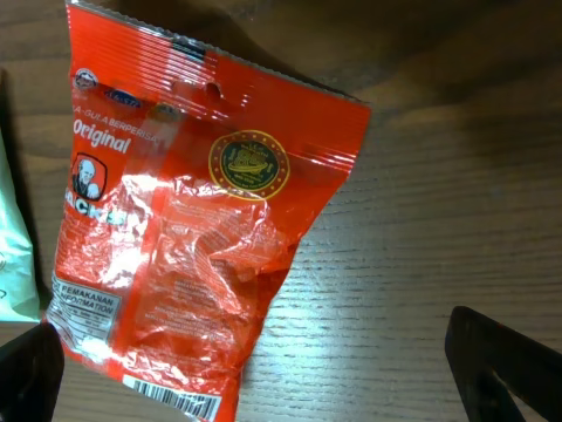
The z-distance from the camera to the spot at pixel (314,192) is 0.138 m.
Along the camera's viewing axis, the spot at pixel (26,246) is 0.185 m out.
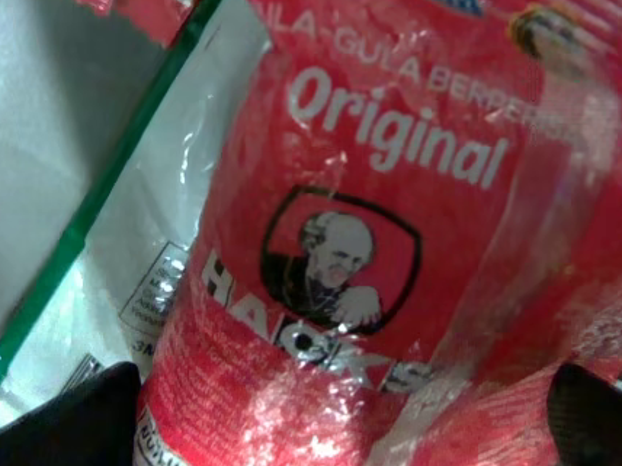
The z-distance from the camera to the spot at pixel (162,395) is 0.083 m.
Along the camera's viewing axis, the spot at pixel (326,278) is 0.066 m out.
